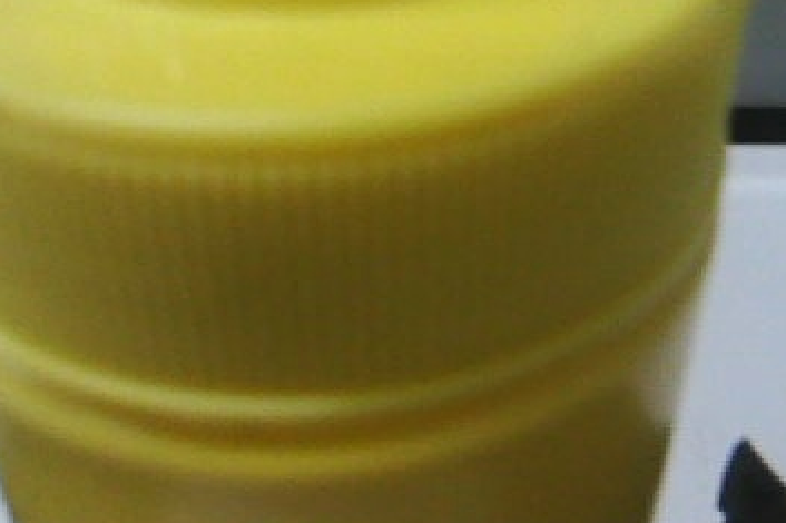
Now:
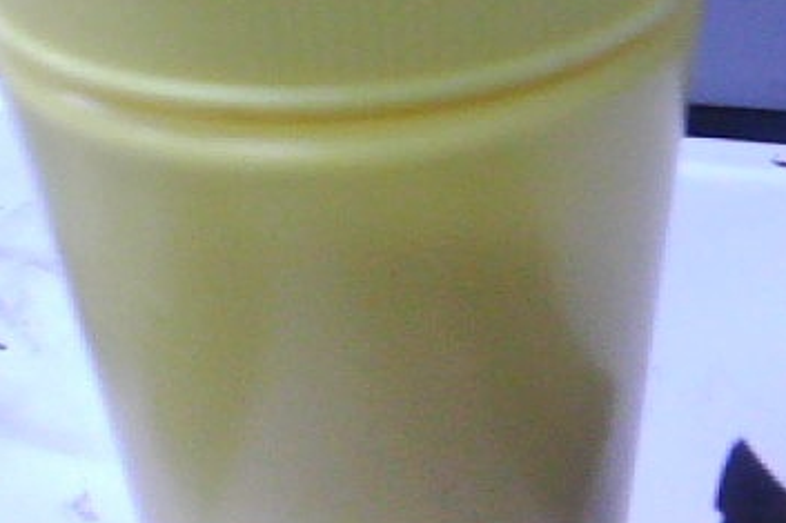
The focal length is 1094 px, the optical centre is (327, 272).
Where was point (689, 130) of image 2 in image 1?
hidden
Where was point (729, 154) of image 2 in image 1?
hidden
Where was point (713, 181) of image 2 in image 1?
hidden
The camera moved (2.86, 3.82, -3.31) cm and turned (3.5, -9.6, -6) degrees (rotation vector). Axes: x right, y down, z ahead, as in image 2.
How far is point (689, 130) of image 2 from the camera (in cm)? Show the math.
Same point in image 1: hidden, so can't triangulate
Depth ~ 35.0 cm
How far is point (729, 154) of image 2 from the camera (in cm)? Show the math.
Same point in image 1: hidden, so can't triangulate
Depth ~ 33.4 cm
